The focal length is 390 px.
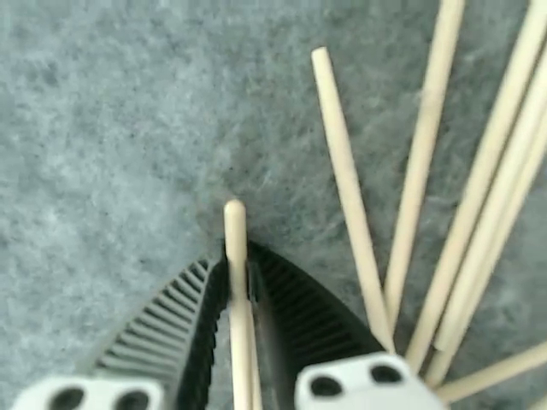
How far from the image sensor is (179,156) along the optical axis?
0.410 feet

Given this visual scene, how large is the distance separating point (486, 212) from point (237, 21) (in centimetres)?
10.0

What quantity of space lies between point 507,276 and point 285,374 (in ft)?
0.328

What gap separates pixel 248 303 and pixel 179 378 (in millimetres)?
53

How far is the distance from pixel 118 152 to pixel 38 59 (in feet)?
0.112

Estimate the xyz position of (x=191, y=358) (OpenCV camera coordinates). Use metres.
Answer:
(-0.017, 0.034, 0.085)

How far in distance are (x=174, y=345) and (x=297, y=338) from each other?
0.091 ft

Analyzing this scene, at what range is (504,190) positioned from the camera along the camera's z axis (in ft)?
0.414

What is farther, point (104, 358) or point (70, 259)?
point (70, 259)

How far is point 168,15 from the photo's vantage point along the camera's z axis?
0.111 metres

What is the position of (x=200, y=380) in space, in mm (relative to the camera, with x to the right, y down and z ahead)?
(-15, 41, 89)

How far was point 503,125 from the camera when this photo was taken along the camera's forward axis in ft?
0.401

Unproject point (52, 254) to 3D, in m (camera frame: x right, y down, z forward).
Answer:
(-0.075, 0.018, 0.136)

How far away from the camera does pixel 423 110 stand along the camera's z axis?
0.398ft

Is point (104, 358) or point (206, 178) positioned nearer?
point (104, 358)

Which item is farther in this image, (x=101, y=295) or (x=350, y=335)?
(x=101, y=295)

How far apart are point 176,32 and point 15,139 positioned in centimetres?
6.1

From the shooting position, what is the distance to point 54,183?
12.7 centimetres

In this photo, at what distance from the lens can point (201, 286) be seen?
10.6 cm

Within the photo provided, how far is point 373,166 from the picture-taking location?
0.129 m

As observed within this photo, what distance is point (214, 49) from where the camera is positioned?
4.50 inches
